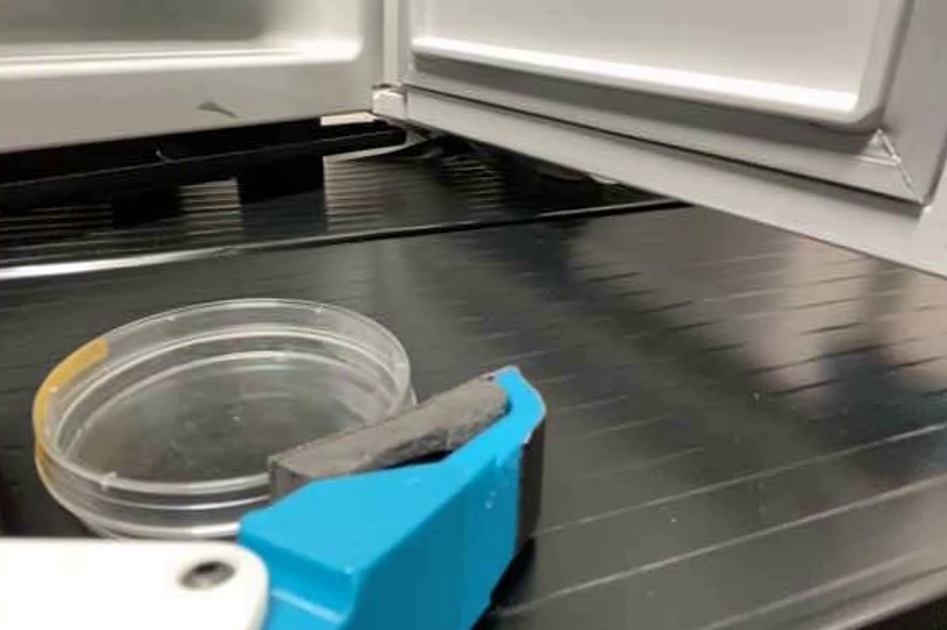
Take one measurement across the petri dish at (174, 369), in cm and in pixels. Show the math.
Real size ≈ 10.0 cm
Opposite edges: (62, 507), (344, 308)
Size in pixels = √((344 - 62)² + (507 - 308)²) = 345 px
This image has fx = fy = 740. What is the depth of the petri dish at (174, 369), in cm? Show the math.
Depth = focal length · real size / size in pixels = 740 · 10.0 / 345 = 21.4 cm
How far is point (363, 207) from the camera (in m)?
0.41
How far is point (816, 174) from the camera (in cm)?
24.8
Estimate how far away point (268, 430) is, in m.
0.21
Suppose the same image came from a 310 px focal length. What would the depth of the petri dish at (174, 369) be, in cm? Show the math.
Depth = focal length · real size / size in pixels = 310 · 10.0 / 345 = 9.0 cm
